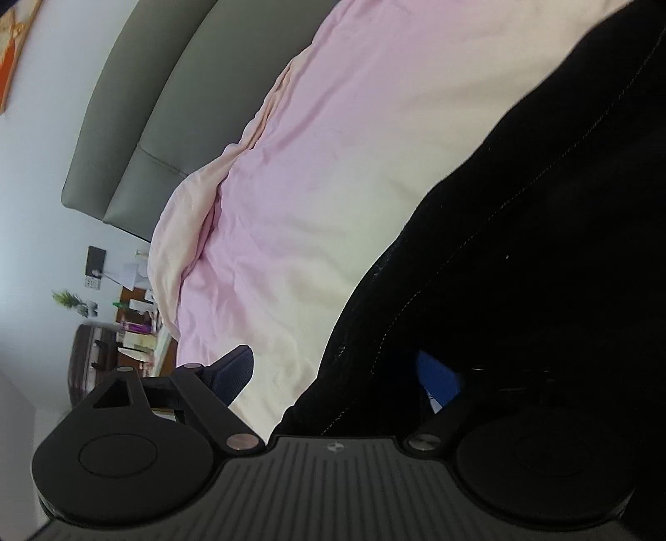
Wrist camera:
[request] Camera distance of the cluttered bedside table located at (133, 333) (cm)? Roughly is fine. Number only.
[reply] 114
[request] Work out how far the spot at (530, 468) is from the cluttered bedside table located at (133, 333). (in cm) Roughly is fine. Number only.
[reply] 146
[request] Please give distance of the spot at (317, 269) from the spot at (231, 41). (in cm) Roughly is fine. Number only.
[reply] 76
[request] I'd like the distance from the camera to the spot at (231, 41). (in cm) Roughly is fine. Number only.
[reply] 63
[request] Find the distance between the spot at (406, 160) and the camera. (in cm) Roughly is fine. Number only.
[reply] 26
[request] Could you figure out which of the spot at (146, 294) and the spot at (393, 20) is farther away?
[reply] spot at (146, 294)
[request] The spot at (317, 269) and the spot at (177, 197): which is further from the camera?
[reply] spot at (177, 197)
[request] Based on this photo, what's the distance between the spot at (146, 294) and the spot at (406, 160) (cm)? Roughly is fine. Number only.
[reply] 142
